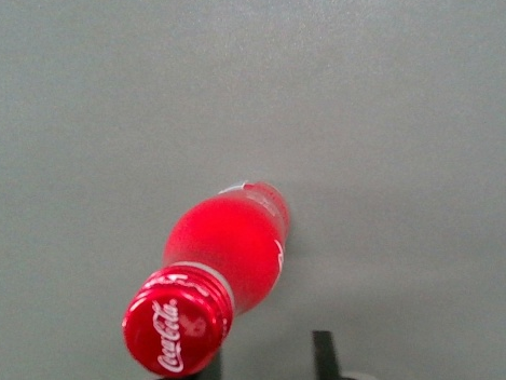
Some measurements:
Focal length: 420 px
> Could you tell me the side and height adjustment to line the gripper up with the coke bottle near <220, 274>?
1.1 cm to the left and 3.6 cm up, then it's aligned.
